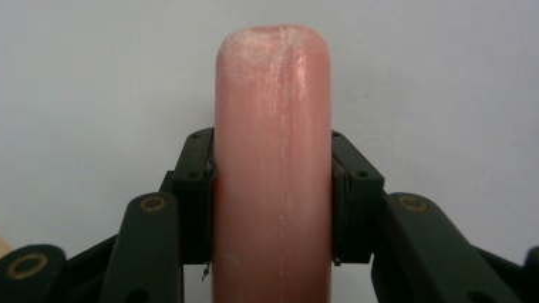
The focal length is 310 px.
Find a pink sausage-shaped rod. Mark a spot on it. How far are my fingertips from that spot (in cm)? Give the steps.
Where the fingertips would meet: at (261, 152), depth ≈ 11.2 cm
Pink sausage-shaped rod: at (272, 209), depth ≈ 7.4 cm
Forward = object depth − fingertip depth = 7.4 − 11.2 = -3.8 cm
Right of the fingertips ≈ 0.0 cm
Down from the fingertips ≈ 1.1 cm
Total distance = √(forward² + right² + down²) = √((-3.8)² + 0.0² + 1.1²) = 4.0 cm
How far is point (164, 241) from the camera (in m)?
0.059
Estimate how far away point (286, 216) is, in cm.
7.4
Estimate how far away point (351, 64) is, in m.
0.158
